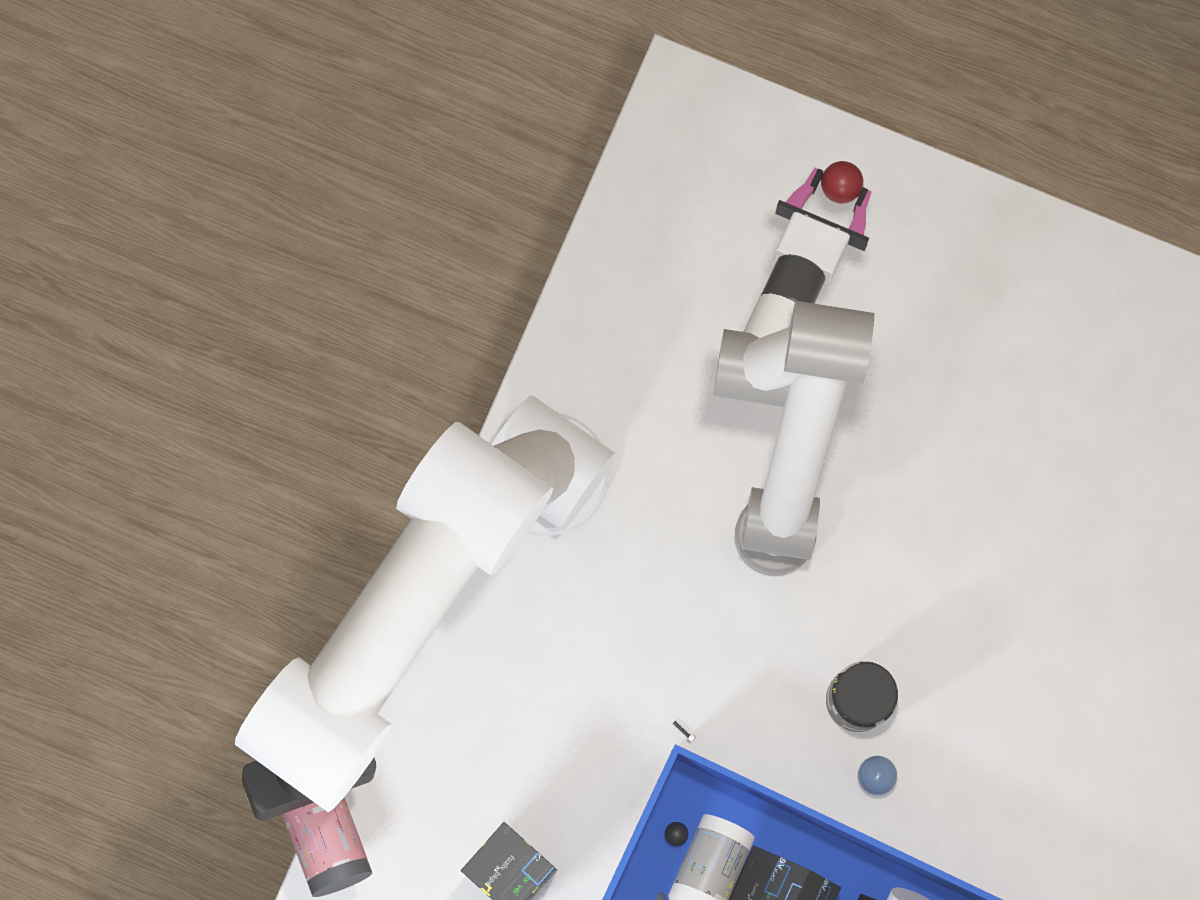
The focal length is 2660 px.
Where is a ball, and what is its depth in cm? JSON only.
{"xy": [877, 775], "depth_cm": 284.4}
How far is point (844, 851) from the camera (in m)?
2.870
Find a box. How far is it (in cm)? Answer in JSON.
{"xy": [508, 867], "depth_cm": 268.0}
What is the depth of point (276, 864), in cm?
365.6
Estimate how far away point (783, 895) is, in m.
2.771
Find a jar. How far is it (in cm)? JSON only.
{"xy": [862, 696], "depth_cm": 279.9}
